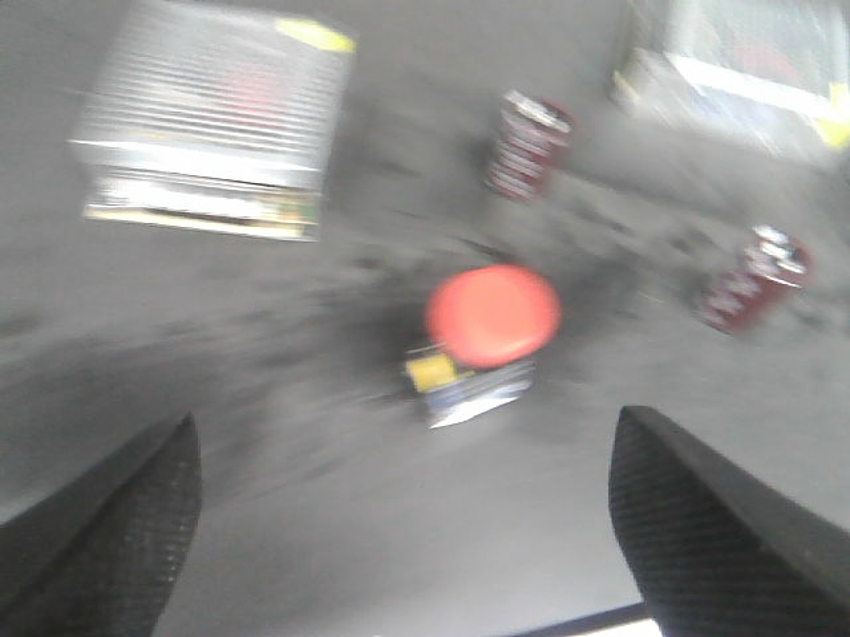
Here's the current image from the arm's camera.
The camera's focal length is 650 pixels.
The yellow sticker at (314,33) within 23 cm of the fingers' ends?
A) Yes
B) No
B
